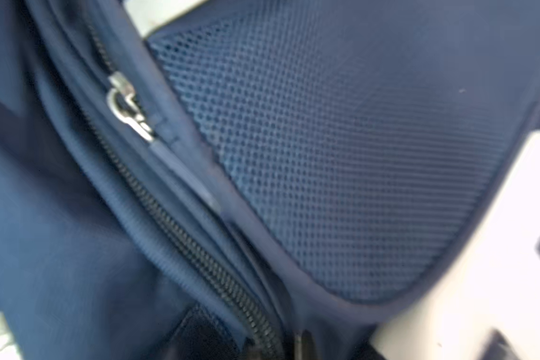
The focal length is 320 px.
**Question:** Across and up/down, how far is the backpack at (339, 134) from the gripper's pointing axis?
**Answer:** Go 1.8 cm right and 4.9 cm up.

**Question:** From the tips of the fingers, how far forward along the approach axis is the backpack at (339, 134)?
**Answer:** That'd be 2.1 cm.

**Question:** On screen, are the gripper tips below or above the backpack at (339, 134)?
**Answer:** In the image, the gripper tips are below the backpack at (339, 134).

